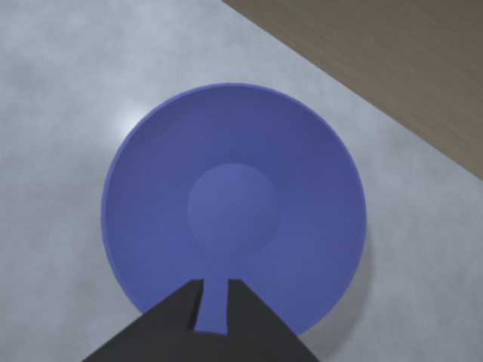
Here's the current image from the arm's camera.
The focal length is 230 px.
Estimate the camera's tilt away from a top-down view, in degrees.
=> 15 deg
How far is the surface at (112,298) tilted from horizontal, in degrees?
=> 0 deg
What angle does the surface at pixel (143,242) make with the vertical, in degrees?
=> 41 deg
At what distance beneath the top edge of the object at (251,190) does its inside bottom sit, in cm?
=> 6.0 cm
